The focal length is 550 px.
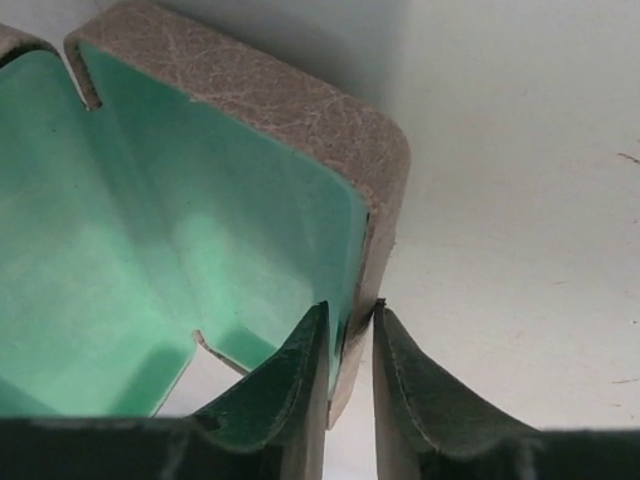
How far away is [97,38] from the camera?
96 mm

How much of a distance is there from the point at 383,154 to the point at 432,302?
0.083 metres

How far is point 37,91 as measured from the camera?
4.16 inches

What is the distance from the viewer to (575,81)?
0.279ft

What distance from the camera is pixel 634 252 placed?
0.110 metres

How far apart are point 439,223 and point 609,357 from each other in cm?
6.7

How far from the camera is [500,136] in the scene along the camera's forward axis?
10.0 cm

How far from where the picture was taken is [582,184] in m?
0.101

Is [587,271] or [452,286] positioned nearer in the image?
[587,271]

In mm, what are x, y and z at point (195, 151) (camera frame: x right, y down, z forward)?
(-25, -18, 114)

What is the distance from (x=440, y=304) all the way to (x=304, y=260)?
0.048m

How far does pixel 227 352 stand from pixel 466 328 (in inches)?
3.85

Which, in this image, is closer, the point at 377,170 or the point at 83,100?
the point at 377,170

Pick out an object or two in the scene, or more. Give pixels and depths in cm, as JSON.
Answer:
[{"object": "grey case", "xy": [246, 80], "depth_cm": 9.1}]

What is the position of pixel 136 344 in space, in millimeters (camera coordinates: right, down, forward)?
(-62, 36, 187)

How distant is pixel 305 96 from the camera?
90mm

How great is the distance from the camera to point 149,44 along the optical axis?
9.5cm

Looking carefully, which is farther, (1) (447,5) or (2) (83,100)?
(2) (83,100)
